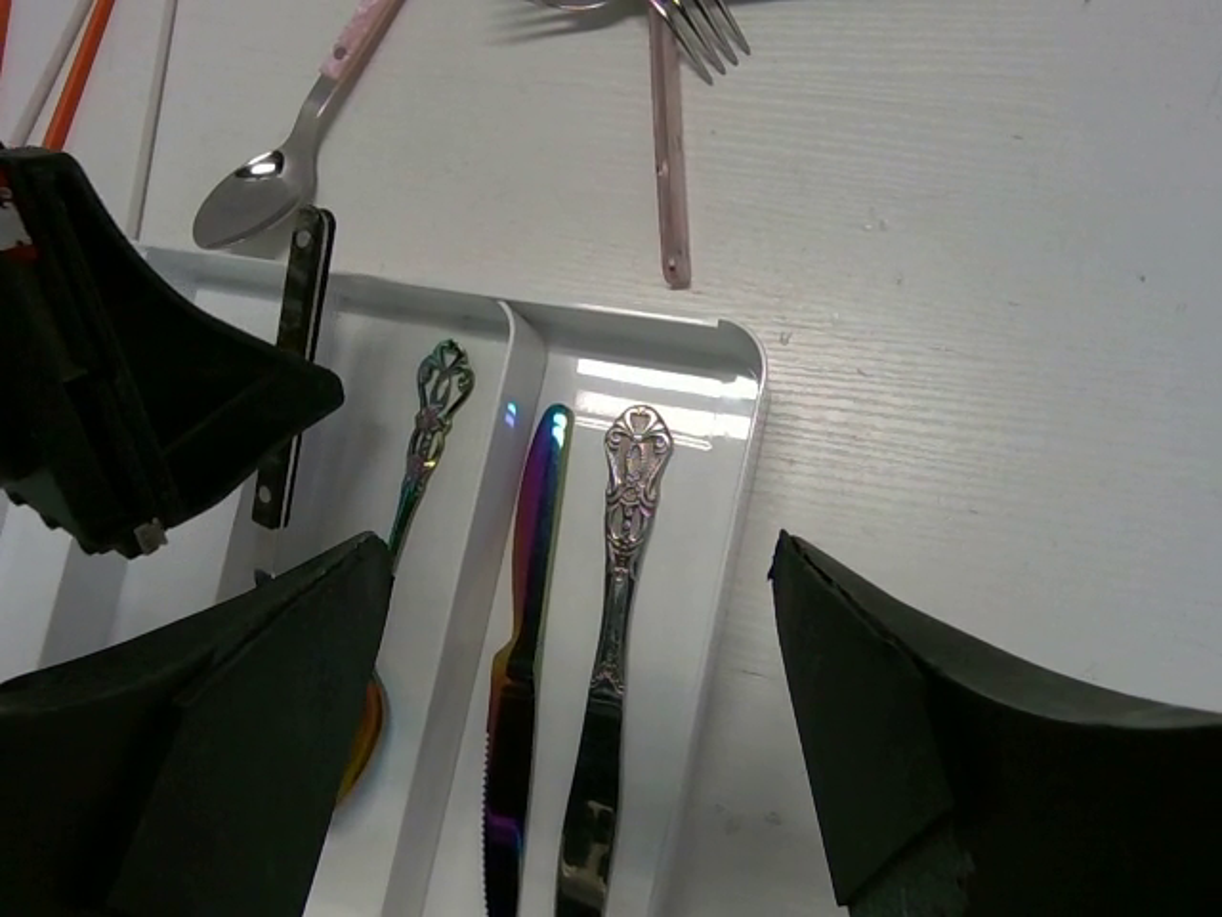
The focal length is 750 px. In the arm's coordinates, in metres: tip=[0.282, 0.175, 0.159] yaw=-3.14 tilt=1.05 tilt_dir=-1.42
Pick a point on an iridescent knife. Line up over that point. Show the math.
Iridescent knife: pixel (541, 495)
Where the gripper would land: (686, 568)
Offset right in the picture ~ -0.058 m
Offset up in the picture ~ 0.028 m
Picture right, in the arm's axes = (cos(yaw), sin(yaw)) = (cos(-3.14), sin(-3.14)) = (-1.000, -0.002)
Picture up, in the arm's axes = (-sin(yaw), cos(yaw)) = (0.002, -1.000)
Move = offset right * picture right + offset up * picture up = -0.058 * (-1.000, -0.002) + 0.028 * (0.002, -1.000) = (0.058, -0.028) m
New position = tip + move = (0.282, 0.175) + (0.058, -0.028) = (0.340, 0.147) m
Distance to move = sqrt(0.058**2 + (-0.028)**2) = 0.064 m
Lined up already (within 0.02 m)? 0.064 >= 0.02, so no
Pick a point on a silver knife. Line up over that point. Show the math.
Silver knife: pixel (312, 247)
Where the gripper would land: (686, 568)
Offset right in the picture ~ -0.113 m
Offset up in the picture ~ 0.103 m
Picture right, in the arm's axes = (cos(yaw), sin(yaw)) = (cos(-3.14), sin(-3.14)) = (-1.000, -0.002)
Picture up, in the arm's axes = (-sin(yaw), cos(yaw)) = (0.002, -1.000)
Move = offset right * picture right + offset up * picture up = -0.113 * (-1.000, -0.002) + 0.103 * (0.002, -1.000) = (0.113, -0.103) m
New position = tip + move = (0.282, 0.175) + (0.113, -0.103) = (0.395, 0.072) m
Distance to move = sqrt(0.113**2 + (-0.103)**2) = 0.153 m
Lined up already (within 0.02 m)? 0.153 >= 0.02, so no
